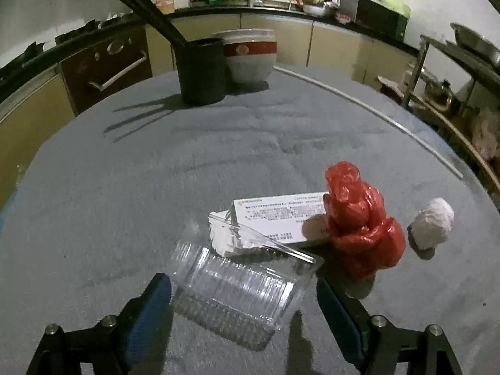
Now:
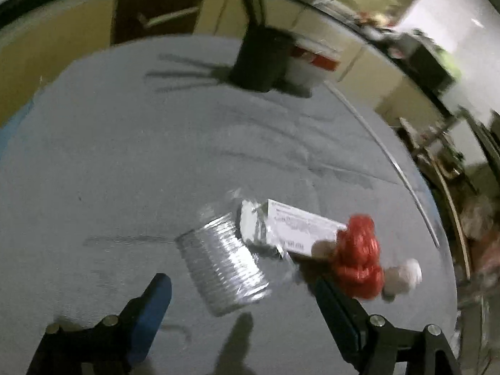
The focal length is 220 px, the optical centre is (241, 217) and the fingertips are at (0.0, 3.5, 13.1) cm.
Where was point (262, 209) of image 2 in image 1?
[232, 213]
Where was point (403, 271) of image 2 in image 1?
[429, 216]
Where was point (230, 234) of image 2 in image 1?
[206, 252]
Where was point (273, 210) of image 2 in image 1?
[242, 210]
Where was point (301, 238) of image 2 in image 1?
[285, 227]
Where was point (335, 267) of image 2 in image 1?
[336, 240]
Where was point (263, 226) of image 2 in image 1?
[236, 232]
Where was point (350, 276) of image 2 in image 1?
[357, 244]
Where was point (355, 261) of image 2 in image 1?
[355, 223]
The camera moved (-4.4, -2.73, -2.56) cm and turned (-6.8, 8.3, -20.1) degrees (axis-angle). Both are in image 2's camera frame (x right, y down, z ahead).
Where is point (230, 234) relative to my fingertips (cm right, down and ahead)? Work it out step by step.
In image 1: (206, 252)
Lens distortion: small
Without the rotation = (206, 252) rotated by (6.8, -8.3, 20.1) degrees = (168, 207)
Parallax in x = 168 − 230 = -62 px
Pixels from centre = 168 − 241 = -73 px
Depth = (focal length × move right − pixels from centre × move ahead) / parallax = (220 × (-4.4) − (-73) × (-2.56)) / (-62) = (-968 − 186.88) / (-62) = -1154.88 / (-62) = 18.6 cm
Right of the camera = (x − centre x) × depth / focal length = (230 − 241) × 18.6 / 220 = -0.9 cm
Down from the camera = (y − centre y) × depth / focal length = (234 − 217) × 18.6 / 220 = 1.4 cm
From the fingertips = (right, down, depth) − fingertips = (-0.9, 1.4, 18.6) − (0.0, 3.5, 13.1) = (-0.9, -2.1, 5.5) cm
Would the fingertips close on that exact spot? no
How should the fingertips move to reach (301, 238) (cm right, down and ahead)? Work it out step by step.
In image 1: (285, 227)
Lens distortion: small
Without the rotation = (285, 227) rotated by (6.8, -8.3, 20.1) degrees = (252, 210)
Parallax in x = 252 − 301 = -49 px
Pixels from centre = 252 − 241 = 11 px
Depth = (focal length × move right − pixels from centre × move ahead) / parallax = (220 × (-4.4) − 11 × (-2.56)) / (-49) = (-968 − (-28.16)) / (-49) = -939.84 / (-49) = 19.2 cm
Right of the camera = (x − centre x) × depth / focal length = (301 − 241) × 19.2 / 220 = 5.2 cm
Down from the camera = (y − centre y) × depth / focal length = (238 − 217) × 19.2 / 220 = 1.8 cm
From the fingertips = (right, down, depth) − fingertips = (5.2, 1.8, 19.2) − (0.0, 3.5, 13.1) = (5.2, -1.7, 6.1) cm
Would the fingertips close on that exact spot? no
